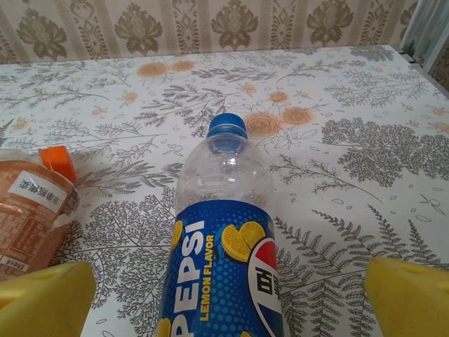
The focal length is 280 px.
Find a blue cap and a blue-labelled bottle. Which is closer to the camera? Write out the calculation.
Blue cap: pixel (226, 122), depth ≈ 20.6 cm
Blue-labelled bottle: pixel (220, 293), depth ≈ 10.9 cm
Compare the depths: 10.9 < 20.6
Answer: blue-labelled bottle
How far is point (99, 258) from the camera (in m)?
0.18
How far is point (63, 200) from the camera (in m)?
0.16
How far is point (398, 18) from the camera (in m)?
0.41
